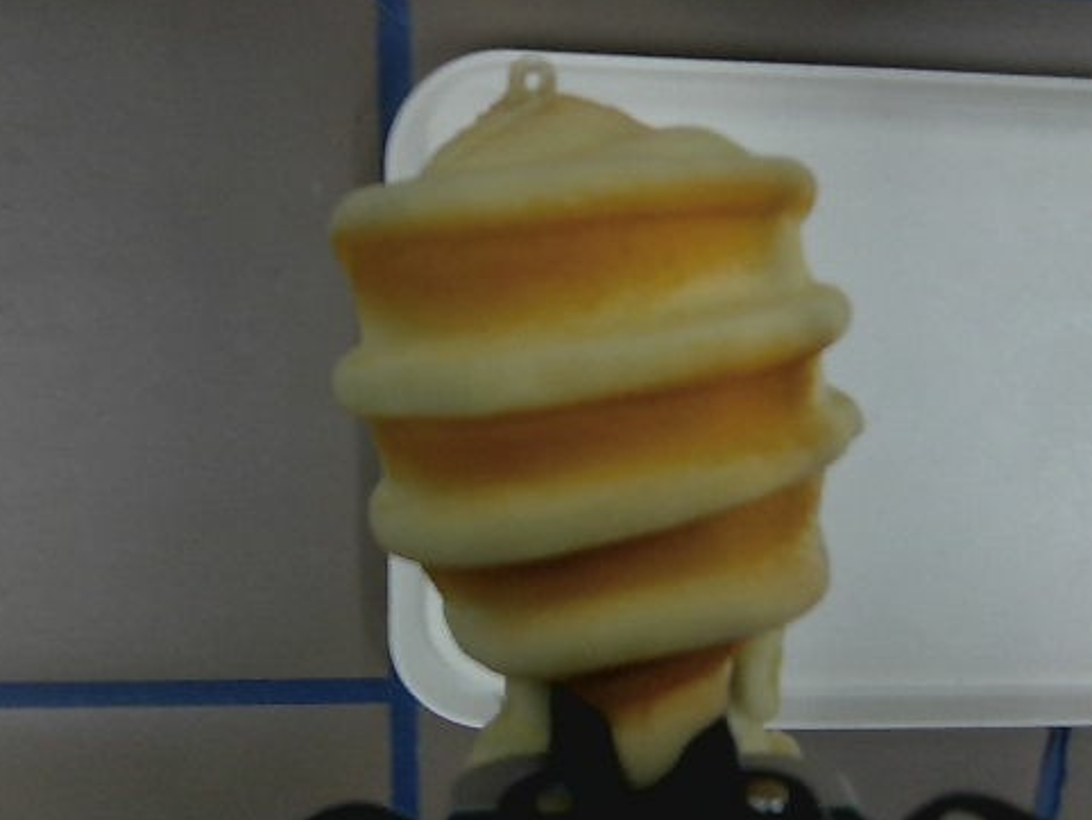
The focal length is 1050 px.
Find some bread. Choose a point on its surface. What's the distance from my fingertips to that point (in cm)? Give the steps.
Where the fingertips would meet: at (628, 712), depth ≈ 16.0 cm
Bread: at (583, 372), depth ≈ 11.6 cm
Forward = object depth − fingertip depth = 11.6 − 16.0 = -4.4 cm
Right of the fingertips ≈ -0.8 cm
Down from the fingertips ≈ -5.3 cm
Total distance = √(forward² + right² + down²) = √((-4.4)² + (-0.8)² + (-5.3)²) = 6.9 cm
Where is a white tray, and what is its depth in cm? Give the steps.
Location: (1047, 248)
Edge pixels: (905, 71), (905, 725)
Apparent span = 725 − 71 = 654 px
Actual span ≈ 22.7 cm
Depth = focal length × actual span / apparent span = 1050 × 22.7 / 654 = 36.4 cm
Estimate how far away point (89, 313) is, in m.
0.323
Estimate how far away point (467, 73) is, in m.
0.303
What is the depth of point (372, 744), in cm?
37.4
